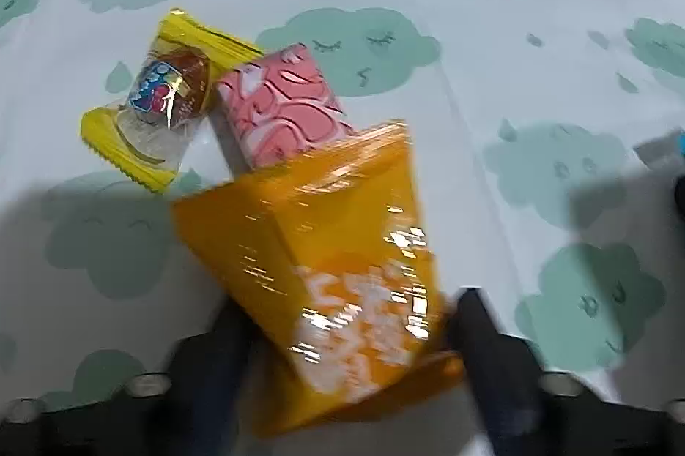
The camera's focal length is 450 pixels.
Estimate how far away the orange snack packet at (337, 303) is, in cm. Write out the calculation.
Actual size ~ 5.8 cm
Opposite edges: (285, 159), (372, 396)
Apparent size = sqrt((372 - 285)**2 + (396 - 159)**2) = 252 px
Distance = focal length * actual size / apparent size = 450 * 5.8 / 252 = 10.4 cm
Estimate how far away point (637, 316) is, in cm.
13.6
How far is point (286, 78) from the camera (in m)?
0.13
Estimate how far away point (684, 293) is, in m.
0.14
